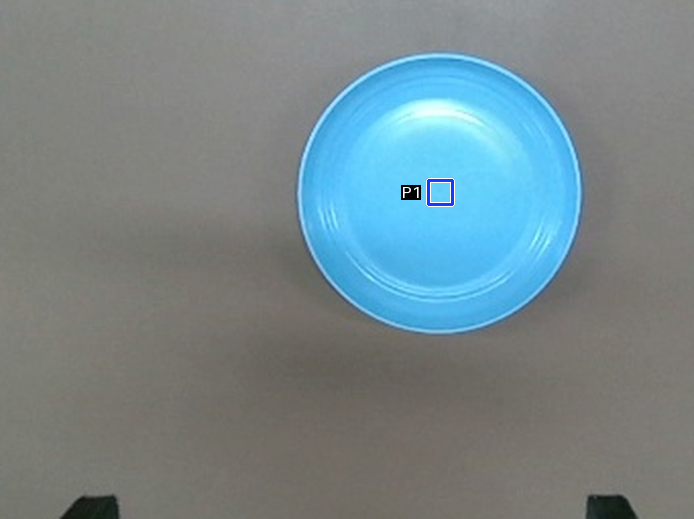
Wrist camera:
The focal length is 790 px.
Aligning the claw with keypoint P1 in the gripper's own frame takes 0.035 m to the right and 0.042 m up.
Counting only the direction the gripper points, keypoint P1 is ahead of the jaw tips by 0.410 m.
